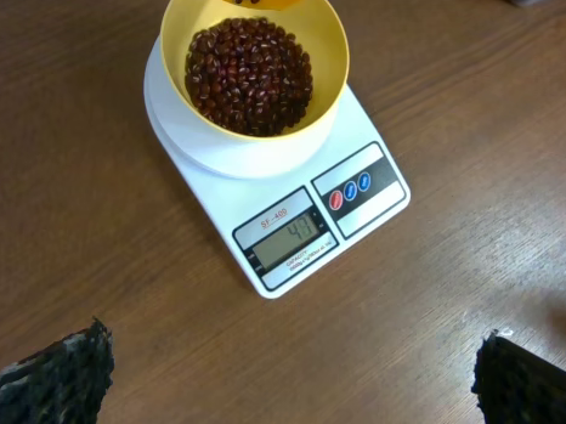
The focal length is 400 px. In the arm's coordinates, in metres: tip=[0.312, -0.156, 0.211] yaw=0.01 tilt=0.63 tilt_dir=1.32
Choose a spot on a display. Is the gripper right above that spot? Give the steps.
Display: pixel (293, 235)
Going straight down, the gripper lands at: (245, 299)
Gap right in the image ≈ 0.035 m
Gap up in the image ≈ 0.051 m
Image right, in the arm's axes = (cos(yaw), sin(yaw)) = (cos(0.01), sin(0.01)) = (1.000, 0.010)
Image up, in the arm's axes = (-sin(yaw), cos(yaw)) = (-0.010, 1.000)
Move = gap right × image right + gap up × image up = 0.035 × (1.000, 0.010) + 0.051 × (-0.010, 1.000) = (0.034, 0.051) m
Goal = tip + move = (0.312, -0.156) + (0.034, 0.051) = (0.346, -0.105) m
Distance to move = √(0.034² + 0.051²) = 0.061 m
Lined up (within 0.02 m)? 0.061 ≥ 0.02, so no
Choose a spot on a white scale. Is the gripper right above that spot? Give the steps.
White scale: pixel (295, 198)
Going straight down, the gripper lands at: (245, 299)
Gap right in the image ≈ 0.035 m
Gap up in the image ≈ 0.079 m
Image right, in the arm's axes = (cos(yaw), sin(yaw)) = (cos(0.01), sin(0.01)) = (1.000, 0.010)
Image up, in the arm's axes = (-sin(yaw), cos(yaw)) = (-0.010, 1.000)
Move = gap right × image right + gap up × image up = 0.035 × (1.000, 0.010) + 0.079 × (-0.010, 1.000) = (0.034, 0.079) m
Goal = tip + move = (0.312, -0.156) + (0.034, 0.079) = (0.346, -0.077) m
Distance to move = √(0.034² + 0.079²) = 0.086 m
Lined up (within 0.02 m)? 0.086 ≥ 0.02, so no
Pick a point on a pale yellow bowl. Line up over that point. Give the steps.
Pale yellow bowl: pixel (309, 20)
Going straight down, the gripper lands at: (245, 299)
Gap right in the image ≈ 0.035 m
Gap up in the image ≈ 0.201 m
Image right, in the arm's axes = (cos(yaw), sin(yaw)) = (cos(0.01), sin(0.01)) = (1.000, 0.010)
Image up, in the arm's axes = (-sin(yaw), cos(yaw)) = (-0.010, 1.000)
Move = gap right × image right + gap up × image up = 0.035 × (1.000, 0.010) + 0.201 × (-0.010, 1.000) = (0.033, 0.201) m
Goal = tip + move = (0.312, -0.156) + (0.033, 0.201) = (0.345, 0.045) m
Distance to move = √(0.033² + 0.201²) = 0.204 m
Lined up already (within 0.02 m)? 0.204 ≥ 0.02, so no
